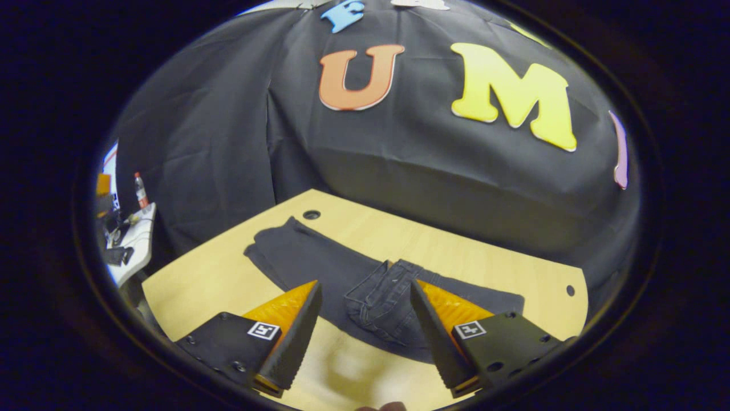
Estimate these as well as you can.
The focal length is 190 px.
Which one is farther, camera-wise: the point at (327, 120) or the point at (280, 124)?
Answer:
The point at (280, 124)
How far does the camera sit from the point at (423, 99)? Report lengths in cm.
Answer:
Roughly 39.2 centimeters
Now determine: the point at (239, 262) or the point at (336, 200), which is farther from the camera?
Answer:
The point at (336, 200)
depth of the point at (377, 264)
Report lengths in cm.
Answer:
Roughly 37.0 centimeters
